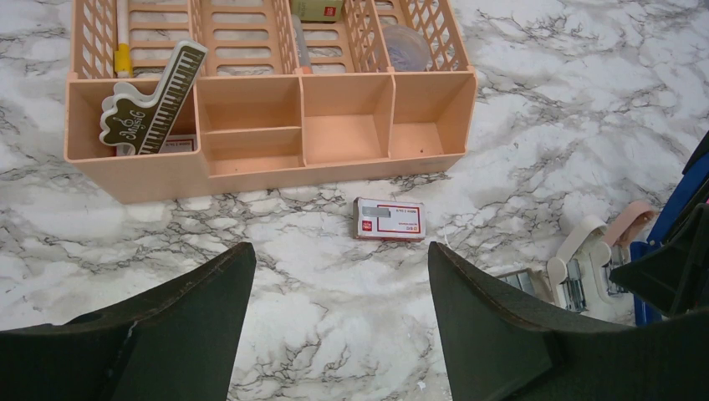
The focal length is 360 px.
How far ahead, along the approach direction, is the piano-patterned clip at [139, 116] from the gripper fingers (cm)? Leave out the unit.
13.6
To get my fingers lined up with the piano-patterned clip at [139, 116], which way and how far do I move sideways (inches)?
5.9 left
